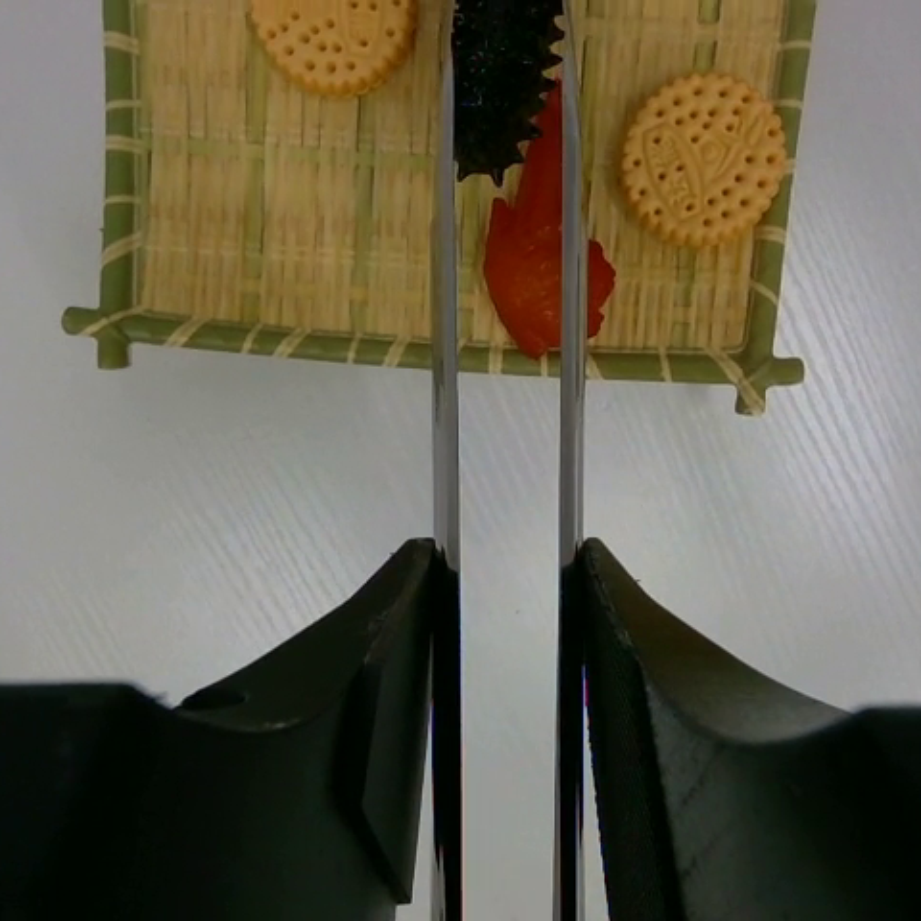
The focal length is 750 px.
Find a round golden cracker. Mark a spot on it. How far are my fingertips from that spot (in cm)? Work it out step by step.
Where the fingertips would meet: at (503, 558), depth ≈ 14.9 cm
Round golden cracker: at (705, 162), depth ≈ 21.8 cm
Forward = object depth - fingertip depth = 21.8 - 14.9 = 6.9 cm
Right of the fingertips ≈ 5.9 cm
Down from the fingertips ≈ -10.7 cm
Distance = √(forward² + right² + down²) = √(6.9² + 5.9² + (-10.7)²) = 14.0 cm
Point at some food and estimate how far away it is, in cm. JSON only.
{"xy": [524, 229], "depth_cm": 22.6}
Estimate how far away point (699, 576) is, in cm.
26.5
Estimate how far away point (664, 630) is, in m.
0.099
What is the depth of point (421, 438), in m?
0.257
